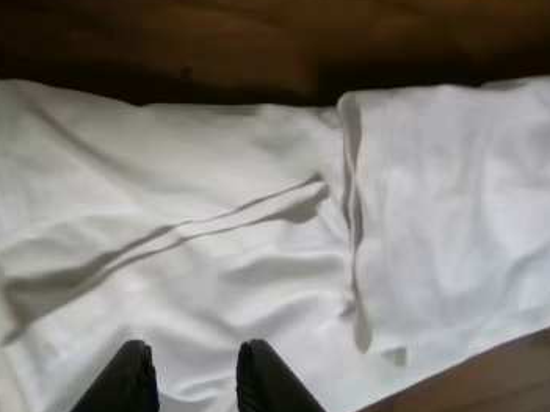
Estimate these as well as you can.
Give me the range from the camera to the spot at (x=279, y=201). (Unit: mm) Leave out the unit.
252

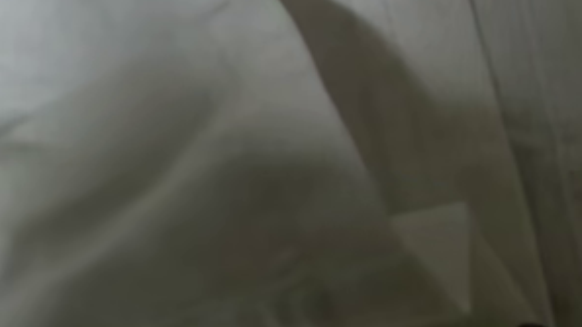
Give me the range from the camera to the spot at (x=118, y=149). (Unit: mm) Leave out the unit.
128

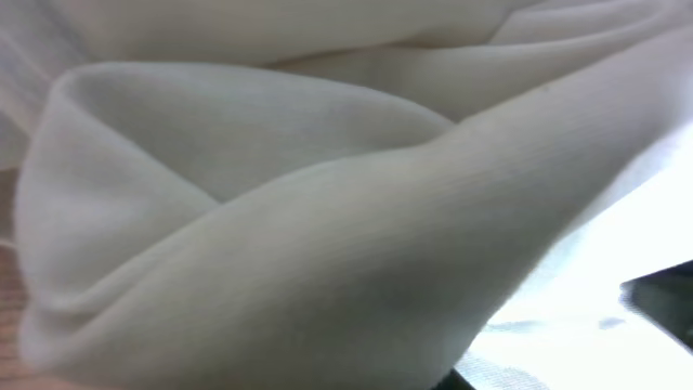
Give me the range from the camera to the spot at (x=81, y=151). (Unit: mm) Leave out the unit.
72

